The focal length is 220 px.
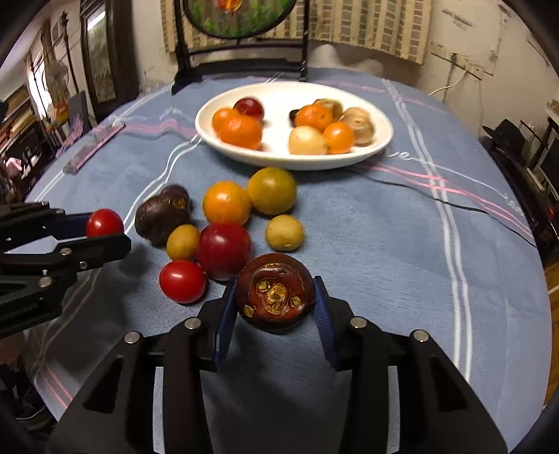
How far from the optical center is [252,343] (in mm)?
115

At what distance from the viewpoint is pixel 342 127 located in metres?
0.200

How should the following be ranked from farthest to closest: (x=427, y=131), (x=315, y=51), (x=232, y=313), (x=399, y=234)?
(x=315, y=51), (x=427, y=131), (x=399, y=234), (x=232, y=313)

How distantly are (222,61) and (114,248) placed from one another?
56.6 centimetres

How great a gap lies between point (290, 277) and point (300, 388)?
6.8 centimetres

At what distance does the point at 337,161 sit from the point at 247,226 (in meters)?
0.096

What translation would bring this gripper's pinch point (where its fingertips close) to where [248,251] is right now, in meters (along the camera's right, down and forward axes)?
(-0.019, -0.022, 0.001)

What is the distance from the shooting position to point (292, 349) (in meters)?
0.113

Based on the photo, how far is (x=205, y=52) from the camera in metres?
0.411

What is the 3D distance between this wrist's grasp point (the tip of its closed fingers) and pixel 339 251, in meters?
0.055

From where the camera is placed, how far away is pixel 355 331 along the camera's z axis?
7.1cm

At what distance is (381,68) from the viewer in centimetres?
76.6

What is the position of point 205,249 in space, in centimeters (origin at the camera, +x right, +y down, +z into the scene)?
(-4.3, 1.3, 12.4)

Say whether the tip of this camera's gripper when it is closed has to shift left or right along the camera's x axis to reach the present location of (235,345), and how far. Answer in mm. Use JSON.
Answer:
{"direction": "left", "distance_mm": 26}

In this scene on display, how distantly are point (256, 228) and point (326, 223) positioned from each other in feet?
0.183

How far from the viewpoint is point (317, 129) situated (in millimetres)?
216

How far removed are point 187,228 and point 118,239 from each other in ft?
0.164

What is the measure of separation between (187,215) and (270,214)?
64 mm

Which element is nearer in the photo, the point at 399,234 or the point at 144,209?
the point at 144,209

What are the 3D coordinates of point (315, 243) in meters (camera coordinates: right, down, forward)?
(0.029, 0.012, 0.158)

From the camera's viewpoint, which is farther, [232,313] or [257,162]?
[257,162]

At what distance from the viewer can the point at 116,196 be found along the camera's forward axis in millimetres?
199

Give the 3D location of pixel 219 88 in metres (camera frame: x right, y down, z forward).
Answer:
(-0.132, -0.323, 0.408)

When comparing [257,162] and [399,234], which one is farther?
[257,162]

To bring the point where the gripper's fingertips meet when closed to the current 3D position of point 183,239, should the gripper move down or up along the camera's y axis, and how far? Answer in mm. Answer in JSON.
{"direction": "up", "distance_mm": 29}

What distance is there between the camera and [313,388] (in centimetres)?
9.7

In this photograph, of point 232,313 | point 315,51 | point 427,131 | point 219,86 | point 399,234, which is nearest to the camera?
point 232,313
